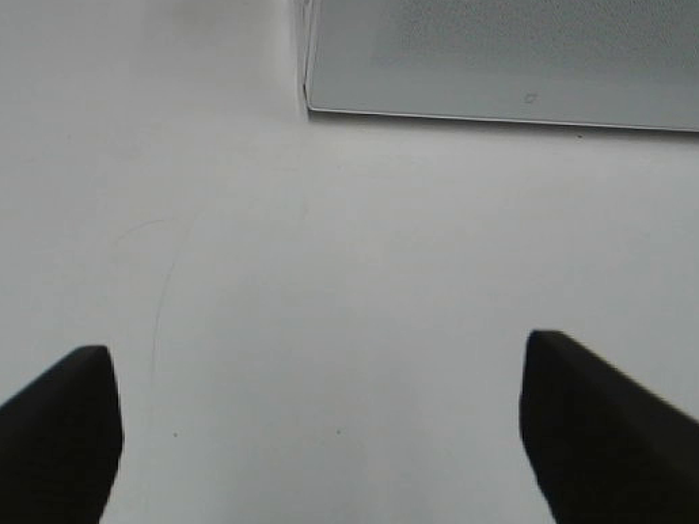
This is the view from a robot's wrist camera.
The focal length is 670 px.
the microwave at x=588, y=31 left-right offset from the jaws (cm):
right by 18.7
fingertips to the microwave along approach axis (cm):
37.4
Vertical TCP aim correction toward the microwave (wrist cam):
up
